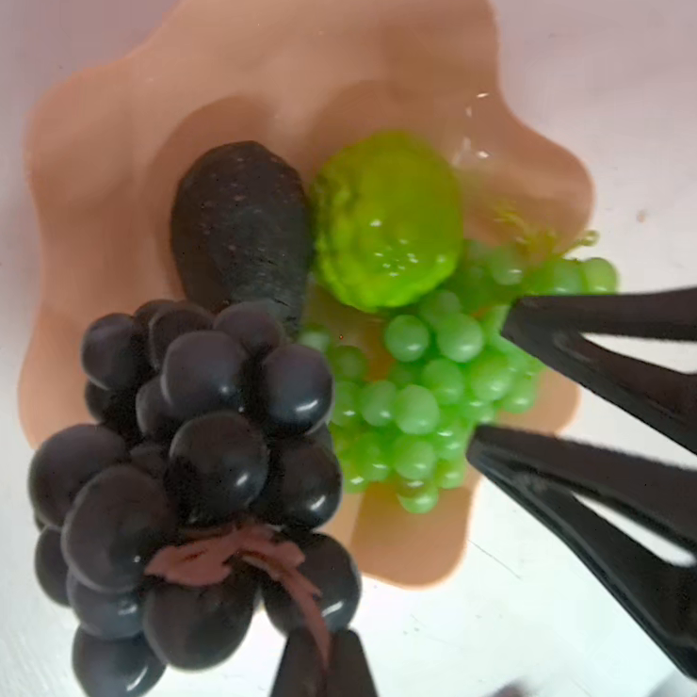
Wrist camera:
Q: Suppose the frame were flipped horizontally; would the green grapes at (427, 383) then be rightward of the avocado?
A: no
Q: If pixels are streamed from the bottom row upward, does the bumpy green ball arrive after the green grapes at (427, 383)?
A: yes
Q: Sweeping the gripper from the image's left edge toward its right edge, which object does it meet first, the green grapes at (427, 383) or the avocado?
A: the avocado
